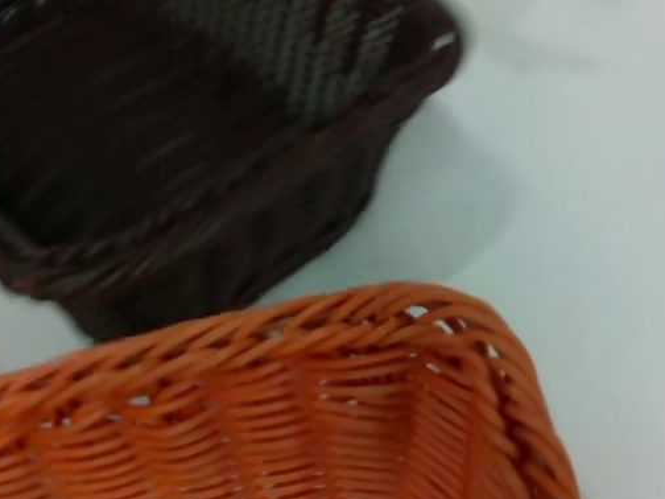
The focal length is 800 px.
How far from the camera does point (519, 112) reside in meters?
0.421

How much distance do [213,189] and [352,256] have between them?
11.1 centimetres

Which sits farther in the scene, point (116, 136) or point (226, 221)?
point (116, 136)

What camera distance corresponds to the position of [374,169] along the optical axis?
34.6cm

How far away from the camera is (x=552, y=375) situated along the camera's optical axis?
1.076ft

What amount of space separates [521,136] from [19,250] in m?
0.254

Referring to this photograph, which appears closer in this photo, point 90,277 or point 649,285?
point 90,277

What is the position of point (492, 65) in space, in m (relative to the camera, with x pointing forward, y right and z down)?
(0.443, 0.088, -0.101)

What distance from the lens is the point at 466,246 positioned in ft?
1.213

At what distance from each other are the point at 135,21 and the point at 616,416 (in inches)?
13.79

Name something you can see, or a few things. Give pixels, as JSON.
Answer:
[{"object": "orange basket", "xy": [269, 460]}]

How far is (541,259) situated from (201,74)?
0.718 feet

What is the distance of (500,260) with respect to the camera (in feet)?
1.194

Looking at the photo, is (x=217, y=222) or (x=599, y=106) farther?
(x=599, y=106)

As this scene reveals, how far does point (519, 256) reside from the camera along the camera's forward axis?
0.365m

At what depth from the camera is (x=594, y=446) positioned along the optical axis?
30.8cm

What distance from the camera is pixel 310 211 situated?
33.7cm

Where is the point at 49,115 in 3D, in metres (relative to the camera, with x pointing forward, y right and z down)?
(0.440, -0.152, -0.072)
